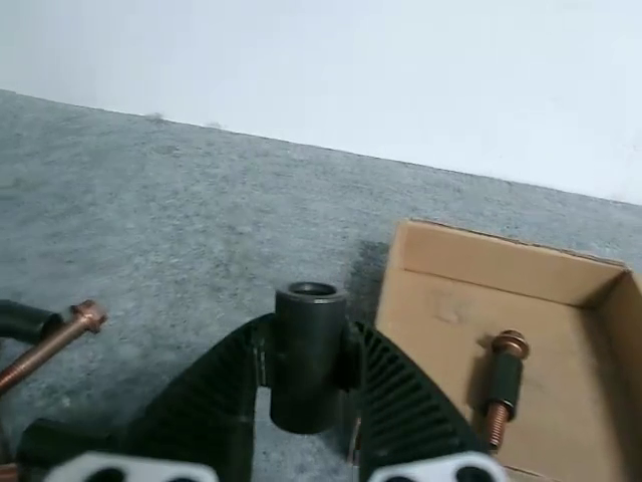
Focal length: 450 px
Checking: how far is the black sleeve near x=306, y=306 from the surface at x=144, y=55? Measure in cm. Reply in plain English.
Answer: Best guess: 42.4 cm.
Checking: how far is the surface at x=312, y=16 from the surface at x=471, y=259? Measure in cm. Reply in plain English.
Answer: Best guess: 25.4 cm.
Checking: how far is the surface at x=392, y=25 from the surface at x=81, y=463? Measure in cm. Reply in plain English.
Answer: Best guess: 40.1 cm.
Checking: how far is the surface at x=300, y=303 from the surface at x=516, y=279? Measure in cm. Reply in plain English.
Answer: Best guess: 23.6 cm.
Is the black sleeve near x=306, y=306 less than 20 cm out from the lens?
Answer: yes
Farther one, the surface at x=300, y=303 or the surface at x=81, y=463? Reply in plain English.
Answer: The surface at x=300, y=303 is the more distant one.
